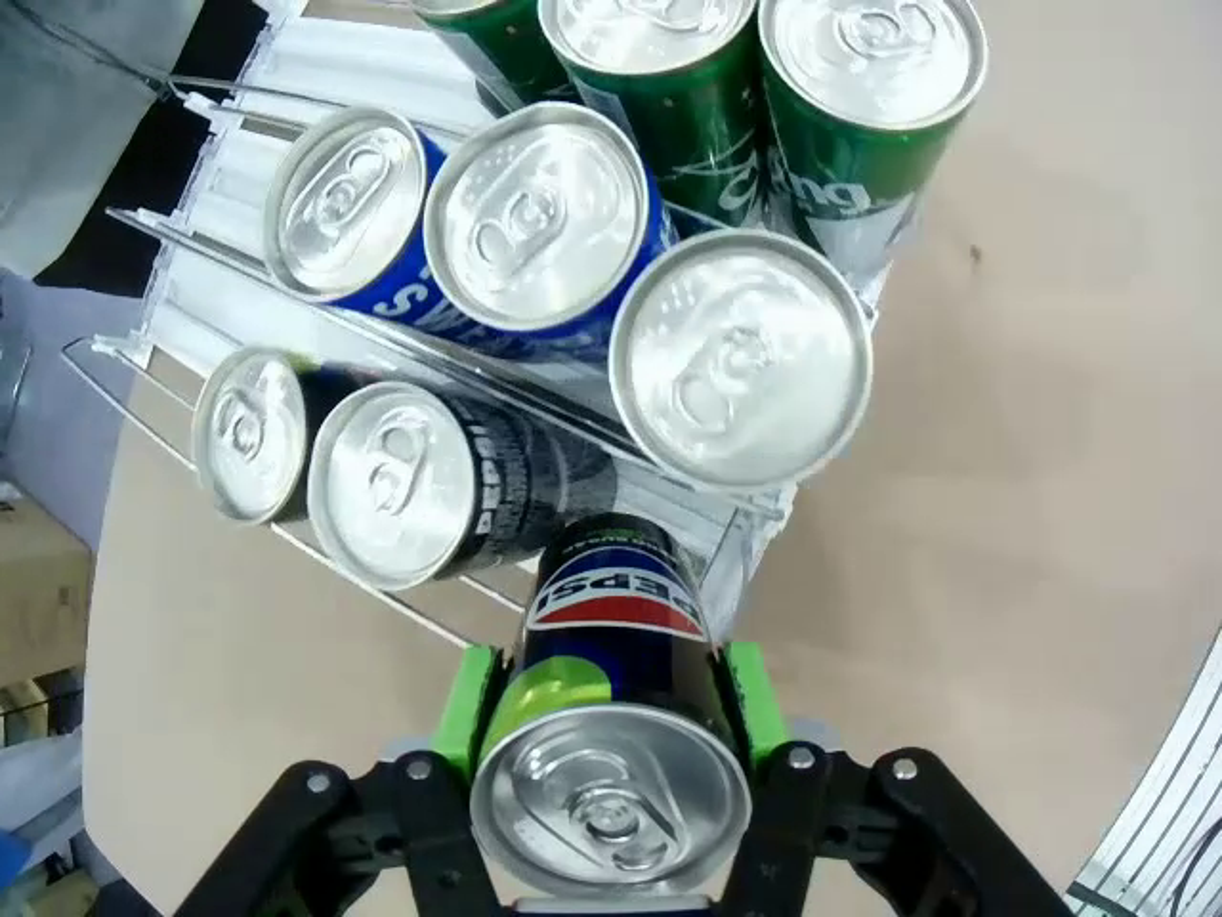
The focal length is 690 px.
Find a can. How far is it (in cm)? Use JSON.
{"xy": [608, 788], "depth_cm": 10.7}
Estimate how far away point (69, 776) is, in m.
1.27
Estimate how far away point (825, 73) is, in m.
0.12
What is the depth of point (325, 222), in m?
0.15
